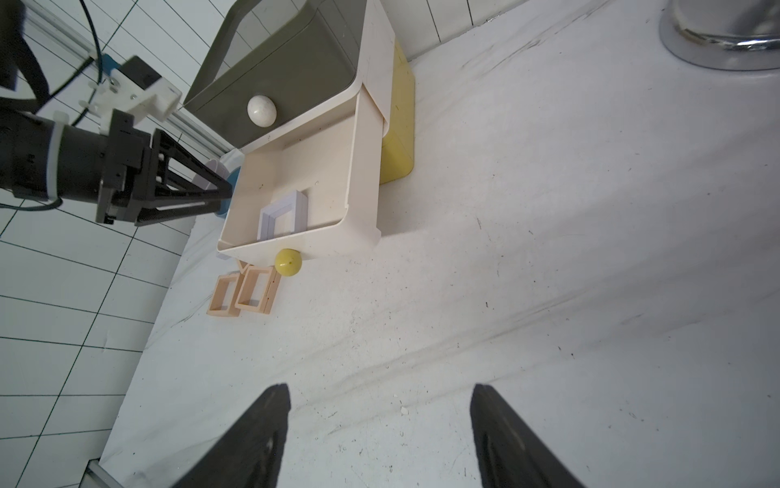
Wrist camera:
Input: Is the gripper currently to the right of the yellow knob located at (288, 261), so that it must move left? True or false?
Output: True
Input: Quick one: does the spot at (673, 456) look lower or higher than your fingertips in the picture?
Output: Lower
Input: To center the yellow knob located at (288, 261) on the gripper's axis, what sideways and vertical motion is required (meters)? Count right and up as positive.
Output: (-0.099, -0.056)
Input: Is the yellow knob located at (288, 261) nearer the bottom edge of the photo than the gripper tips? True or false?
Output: False
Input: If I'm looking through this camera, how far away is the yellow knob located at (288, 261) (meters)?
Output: 0.289
